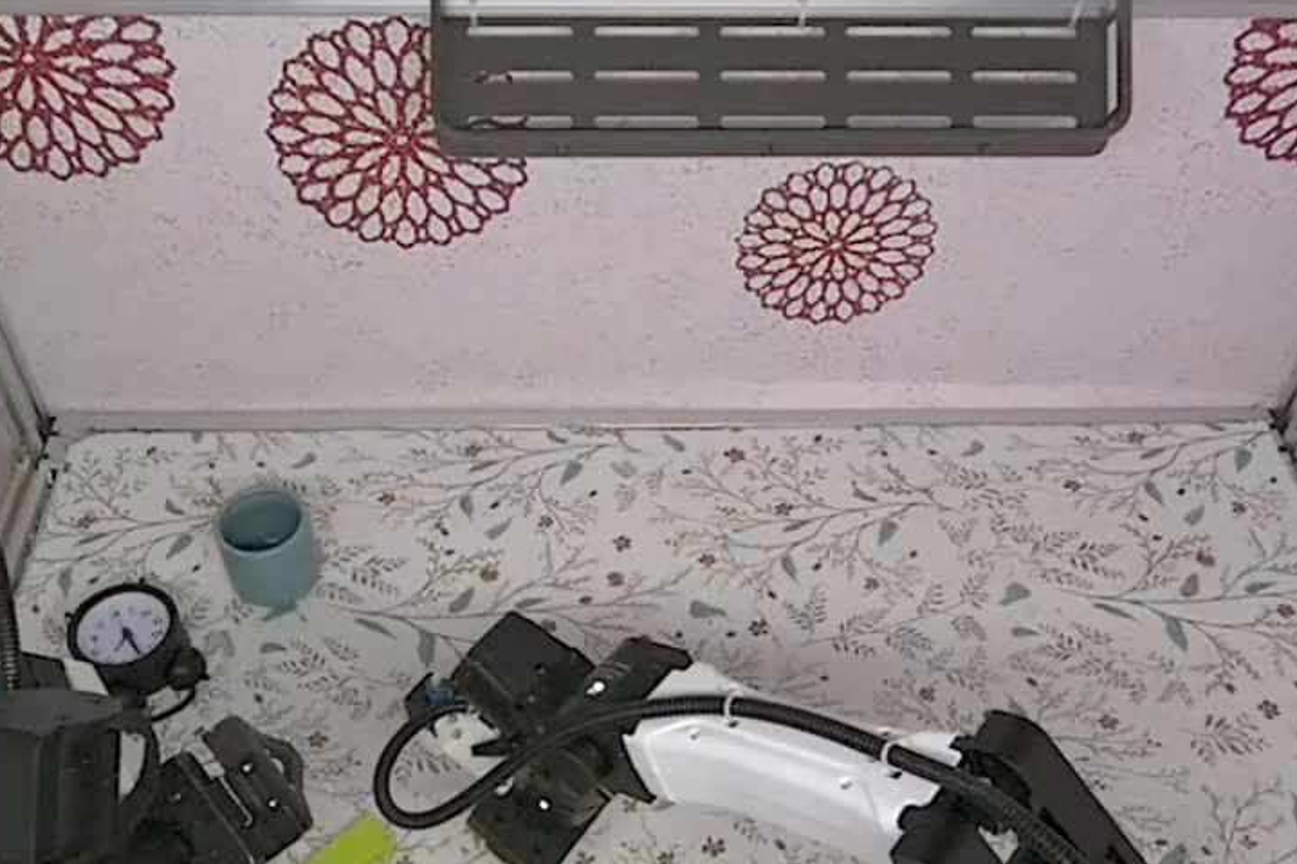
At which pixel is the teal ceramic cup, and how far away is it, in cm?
(273, 547), 105.6 cm
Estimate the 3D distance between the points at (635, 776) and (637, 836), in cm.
27.0
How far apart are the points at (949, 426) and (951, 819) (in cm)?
72.8
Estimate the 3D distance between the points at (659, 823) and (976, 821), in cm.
39.4
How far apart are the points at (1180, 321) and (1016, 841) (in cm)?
75.7
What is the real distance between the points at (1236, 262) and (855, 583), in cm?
43.4
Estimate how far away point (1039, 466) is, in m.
1.214
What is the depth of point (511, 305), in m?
1.199
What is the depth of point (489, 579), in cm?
112.9
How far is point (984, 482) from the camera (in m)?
1.198
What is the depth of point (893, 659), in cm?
107.7
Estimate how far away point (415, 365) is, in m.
1.240
